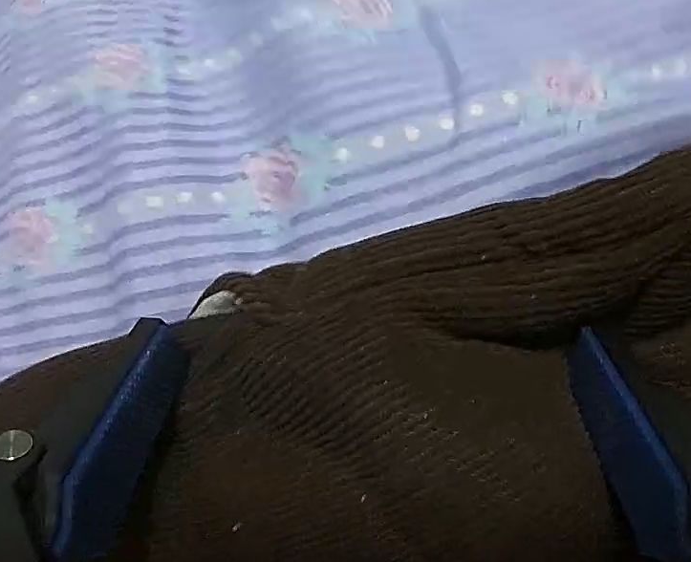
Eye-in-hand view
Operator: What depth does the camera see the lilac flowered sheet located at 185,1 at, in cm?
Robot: Approx. 18.6 cm
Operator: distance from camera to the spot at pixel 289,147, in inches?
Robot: Approx. 6.3 in
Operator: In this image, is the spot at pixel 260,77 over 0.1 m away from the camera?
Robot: Yep
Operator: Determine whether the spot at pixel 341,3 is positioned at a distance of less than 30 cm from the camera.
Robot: Yep
